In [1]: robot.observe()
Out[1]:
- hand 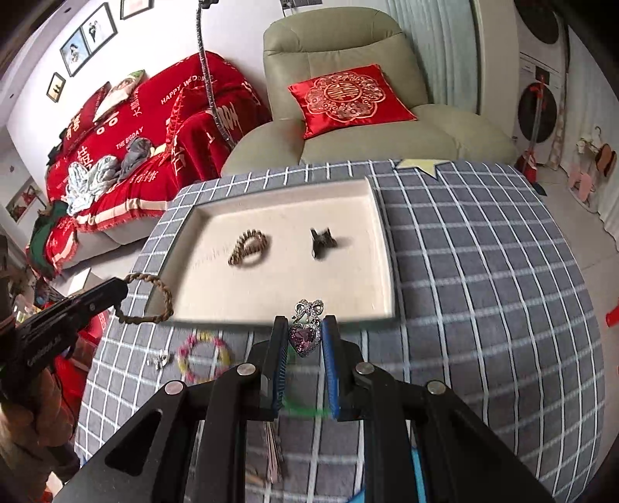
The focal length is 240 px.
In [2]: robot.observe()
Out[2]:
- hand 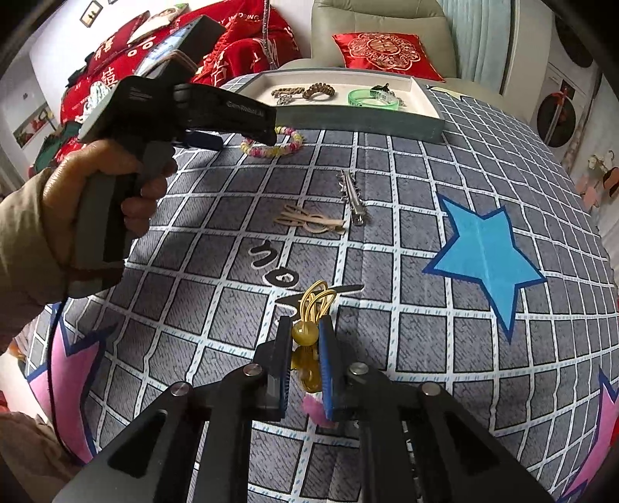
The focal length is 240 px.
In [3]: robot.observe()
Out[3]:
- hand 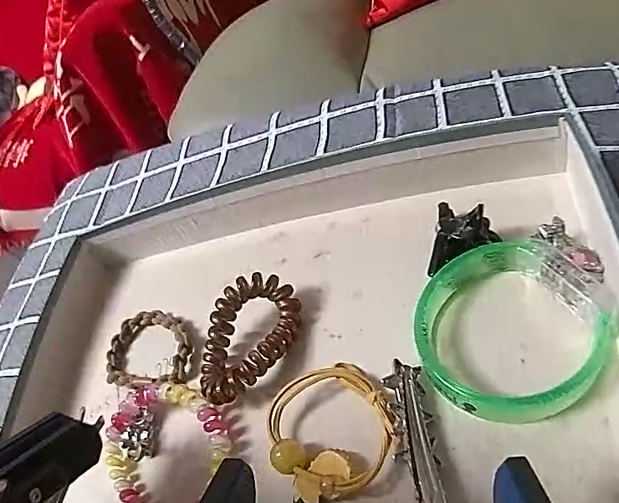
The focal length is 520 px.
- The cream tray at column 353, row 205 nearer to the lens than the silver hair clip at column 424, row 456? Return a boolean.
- false
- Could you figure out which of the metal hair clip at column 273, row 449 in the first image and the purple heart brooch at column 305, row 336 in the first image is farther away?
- the metal hair clip
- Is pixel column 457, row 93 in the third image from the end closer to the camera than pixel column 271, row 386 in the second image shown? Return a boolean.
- false
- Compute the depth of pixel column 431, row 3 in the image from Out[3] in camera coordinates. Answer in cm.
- 65.9 centimetres
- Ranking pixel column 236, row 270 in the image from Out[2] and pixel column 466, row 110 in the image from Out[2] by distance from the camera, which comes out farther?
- pixel column 466, row 110 in the image from Out[2]
